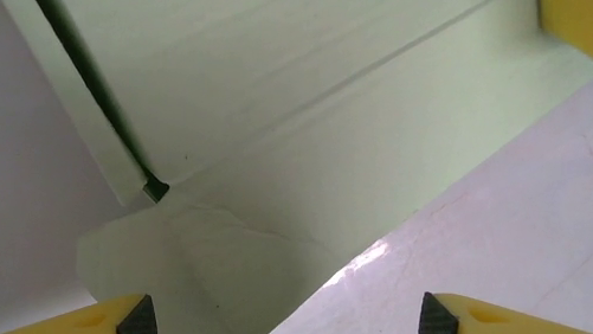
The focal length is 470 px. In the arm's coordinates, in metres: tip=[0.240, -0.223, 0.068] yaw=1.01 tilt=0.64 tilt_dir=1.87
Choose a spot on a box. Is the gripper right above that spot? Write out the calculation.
Box: at (292, 15)
Spot straight below the gripper: (260, 296)
Error right in the picture ~ 0.006 m
Error up in the picture ~ 0.063 m
Picture right, in the arm's axes = (cos(yaw), sin(yaw)) = (cos(1.01), sin(1.01)) = (0.532, 0.847)
Picture up, in the arm's axes = (-sin(yaw), cos(yaw)) = (-0.847, 0.532)
Move = error right * picture right + error up * picture up = 0.006 * (0.532, 0.847) + 0.063 * (-0.847, 0.532) = (-0.050, 0.039) m
New position = tip + move = (0.240, -0.223) + (-0.050, 0.039) = (0.190, -0.184) m
Distance to move = sqrt((-0.050)**2 + 0.039**2) = 0.063 m
Lined up (within 0.02 m)? 0.063 >= 0.02, so no
